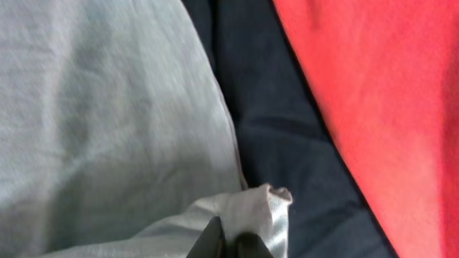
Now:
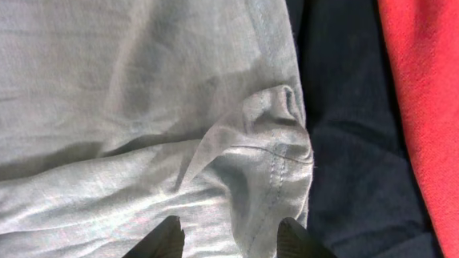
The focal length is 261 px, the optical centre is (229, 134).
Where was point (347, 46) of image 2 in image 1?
[255, 47]
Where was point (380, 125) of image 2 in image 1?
[300, 115]
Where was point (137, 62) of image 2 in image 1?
[67, 92]
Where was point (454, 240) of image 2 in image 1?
[386, 211]
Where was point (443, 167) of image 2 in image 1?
[361, 144]
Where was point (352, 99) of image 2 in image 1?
[270, 95]
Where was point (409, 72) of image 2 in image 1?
[313, 62]
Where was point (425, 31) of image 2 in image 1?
[318, 24]
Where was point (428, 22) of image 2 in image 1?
[318, 16]
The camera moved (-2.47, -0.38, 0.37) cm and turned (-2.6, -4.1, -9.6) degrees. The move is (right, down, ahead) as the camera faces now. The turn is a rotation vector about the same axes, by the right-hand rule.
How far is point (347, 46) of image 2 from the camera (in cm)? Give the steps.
In image 1: (255, 47)
Lens distortion: small
Without the rotation = (255, 47) rotated by (2.6, 4.1, 9.6) degrees = (290, 40)
Disparity in x = 290 − 347 = -57 px
Pixels from centre = 290 − 229 = 61 px
Depth = (focal length × move right − pixels from centre × move ahead) / disparity = (261 × (-2.47) − 61 × 0.37) / (-57) = (-644.67 − 22.57) / (-57) = -667.24 / (-57) = 11.7 cm
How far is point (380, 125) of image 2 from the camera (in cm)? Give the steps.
In image 1: (300, 115)
Lens distortion: small
Without the rotation = (300, 115) rotated by (2.6, 4.1, 9.6) degrees = (324, 117)
Disparity in x = 324 − 380 = -56 px
Pixels from centre = 324 − 229 = 95 px
Depth = (focal length × move right − pixels from centre × move ahead) / disparity = (261 × (-2.47) − 95 × 0.37) / (-56) = (-644.67 − 35.15) / (-56) = -679.82 / (-56) = 12.1 cm
